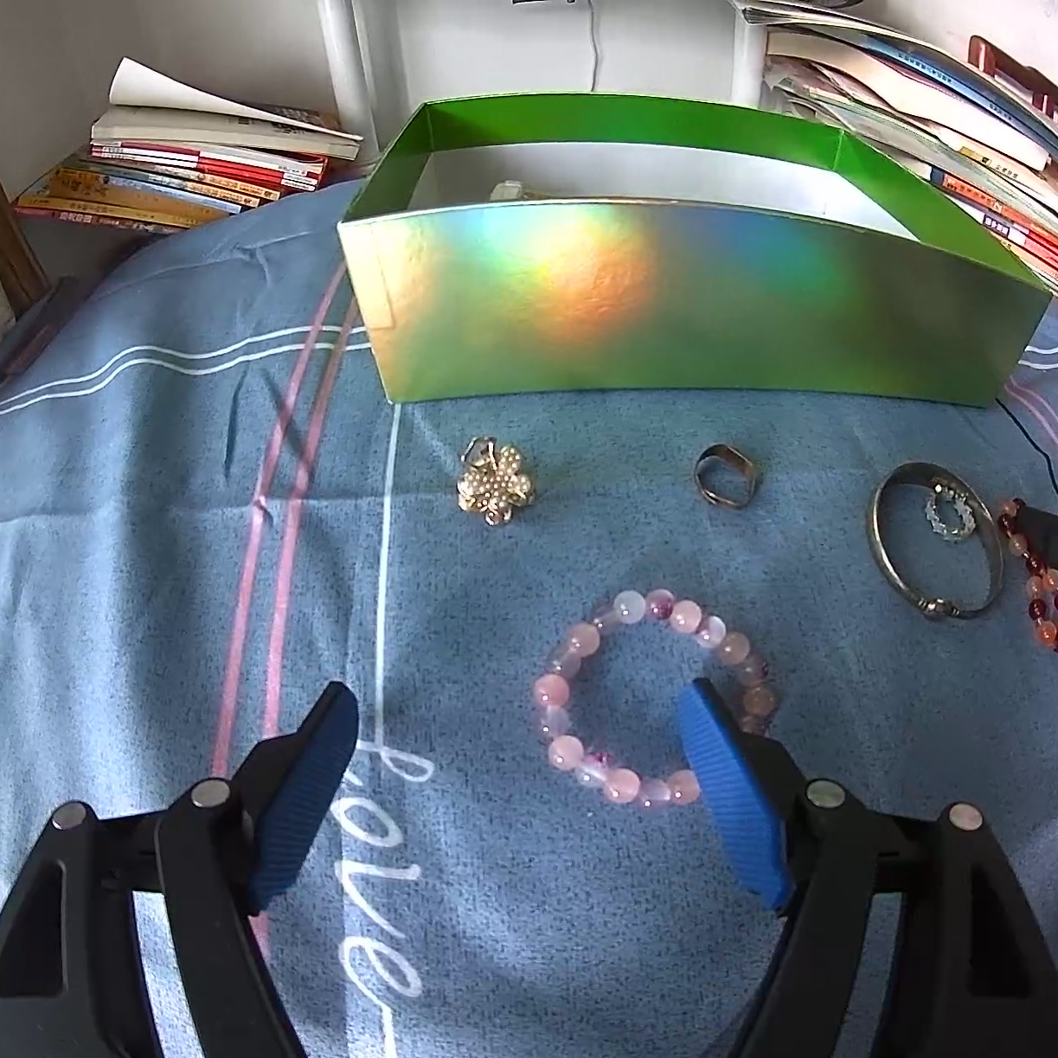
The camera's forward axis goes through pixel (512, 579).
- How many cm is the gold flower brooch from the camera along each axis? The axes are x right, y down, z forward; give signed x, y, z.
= (-0.5, -1.6, 14.6)
